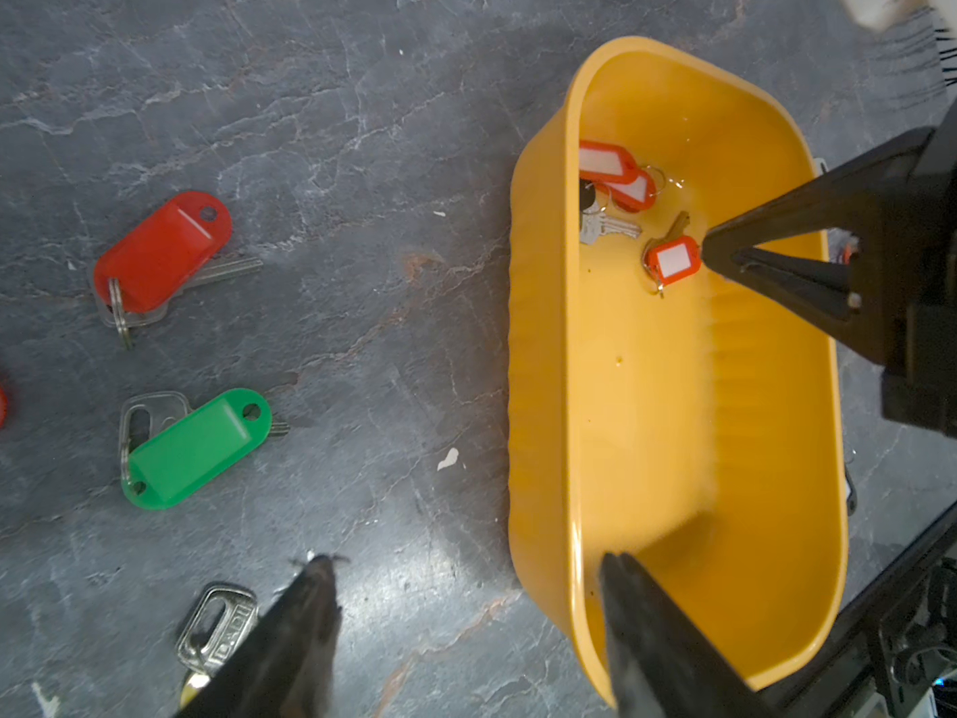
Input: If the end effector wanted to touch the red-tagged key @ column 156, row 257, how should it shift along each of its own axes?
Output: Move the gripper 10.9 centimeters to the left, 3.4 centimeters up and 8.8 centimeters forward.
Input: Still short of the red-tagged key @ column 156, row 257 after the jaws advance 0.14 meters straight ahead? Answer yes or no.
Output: No
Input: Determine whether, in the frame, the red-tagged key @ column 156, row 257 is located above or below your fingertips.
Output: The red-tagged key @ column 156, row 257 appears above the fingertips in the frame.
